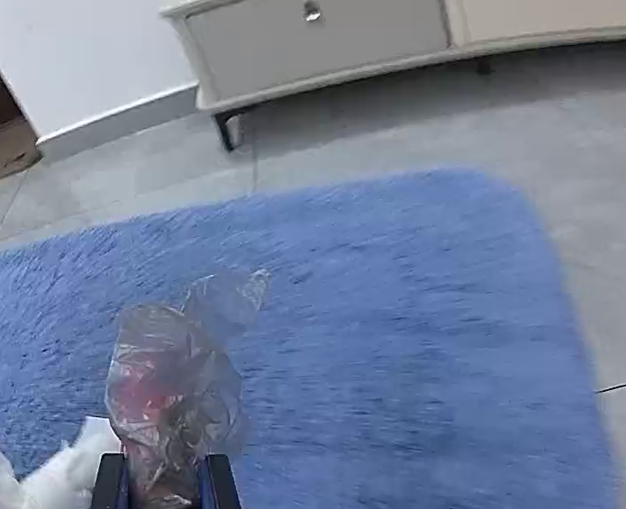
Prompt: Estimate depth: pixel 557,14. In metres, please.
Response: About 1.23 meters.

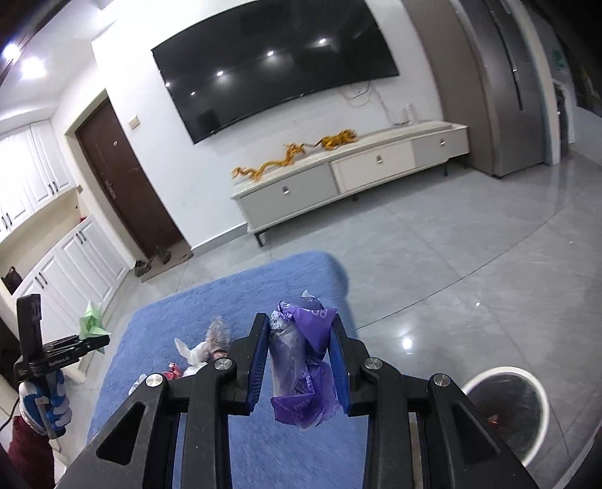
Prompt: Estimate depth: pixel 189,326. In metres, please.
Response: About 0.42 meters.

